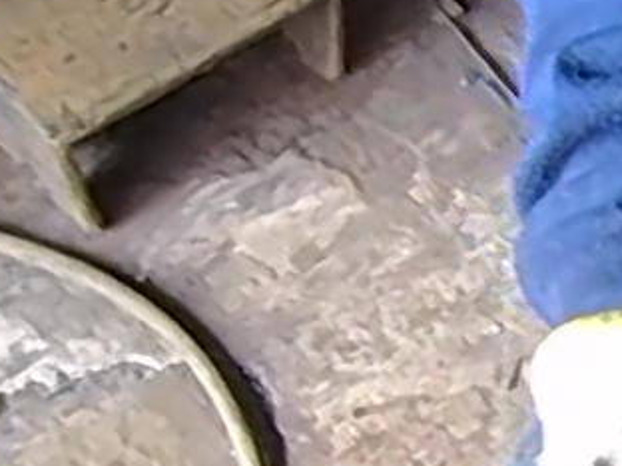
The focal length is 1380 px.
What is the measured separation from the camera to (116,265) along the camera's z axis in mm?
1244

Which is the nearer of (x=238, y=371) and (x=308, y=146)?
(x=238, y=371)

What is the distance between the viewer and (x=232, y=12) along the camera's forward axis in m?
1.206

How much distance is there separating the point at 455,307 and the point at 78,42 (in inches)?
15.54

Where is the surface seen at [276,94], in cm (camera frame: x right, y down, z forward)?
(-3.3, -13.4, 134.3)

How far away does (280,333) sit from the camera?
1195mm

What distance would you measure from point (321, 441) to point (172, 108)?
348 millimetres

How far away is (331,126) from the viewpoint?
132.7 cm

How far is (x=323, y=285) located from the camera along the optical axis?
1226 millimetres

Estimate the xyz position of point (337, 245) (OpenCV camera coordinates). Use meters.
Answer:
(0.025, 0.012, 1.251)

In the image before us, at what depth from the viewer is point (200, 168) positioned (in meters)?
1.299

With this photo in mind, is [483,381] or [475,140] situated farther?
[475,140]

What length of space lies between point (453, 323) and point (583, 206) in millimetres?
961

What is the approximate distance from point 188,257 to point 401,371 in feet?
0.725

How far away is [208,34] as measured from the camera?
119.9 centimetres

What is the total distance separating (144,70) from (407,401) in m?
0.355

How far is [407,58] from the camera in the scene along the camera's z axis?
1364 millimetres

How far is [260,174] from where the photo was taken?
1.293 metres

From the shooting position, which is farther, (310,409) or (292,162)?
(292,162)

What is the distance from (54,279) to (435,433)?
1.188 ft

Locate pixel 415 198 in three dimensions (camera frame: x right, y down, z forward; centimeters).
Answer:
(9.7, -3.2, 127.6)
